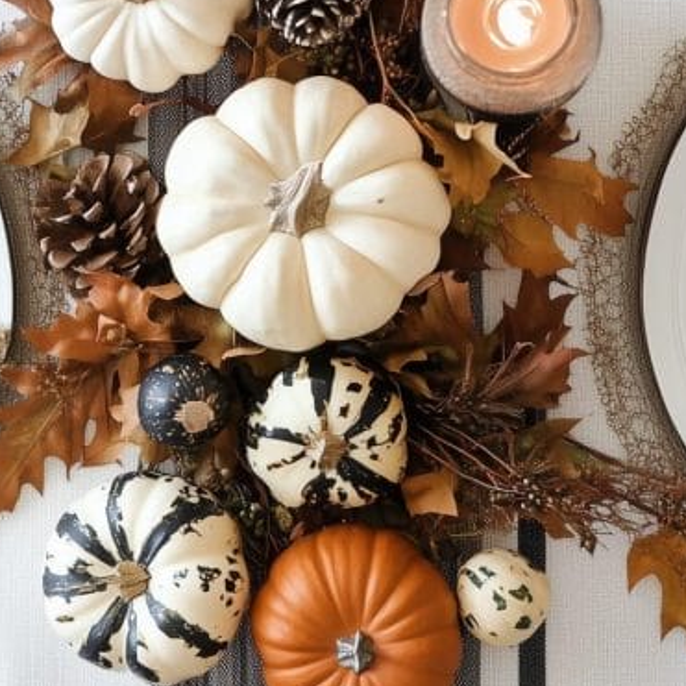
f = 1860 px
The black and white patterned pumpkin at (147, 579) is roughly 0.09 m across.
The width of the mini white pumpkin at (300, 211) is 0.12 m.
